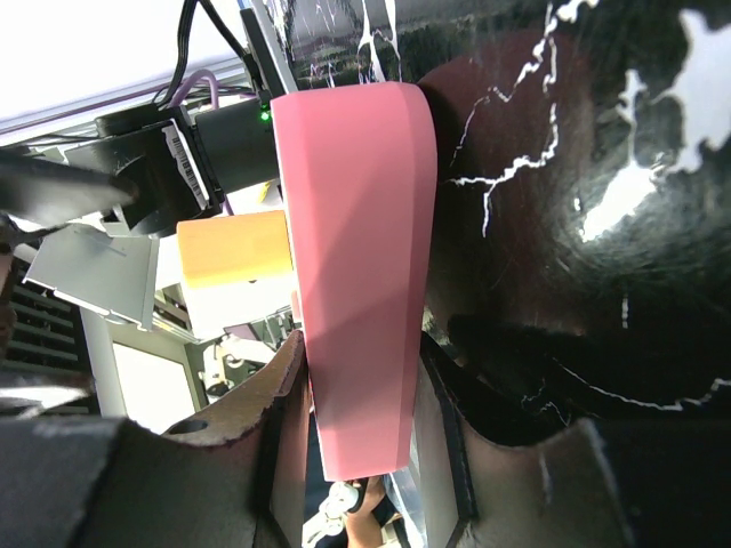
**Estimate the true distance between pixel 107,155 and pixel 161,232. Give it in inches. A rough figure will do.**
approx 2in

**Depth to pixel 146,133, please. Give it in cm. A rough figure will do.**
It's about 29cm away.

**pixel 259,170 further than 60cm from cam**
No

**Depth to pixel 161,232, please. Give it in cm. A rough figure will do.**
Approximately 31cm.

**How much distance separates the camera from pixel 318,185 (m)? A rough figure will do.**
The camera is 0.08m from pixel 318,185.

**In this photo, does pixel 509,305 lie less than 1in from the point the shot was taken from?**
No

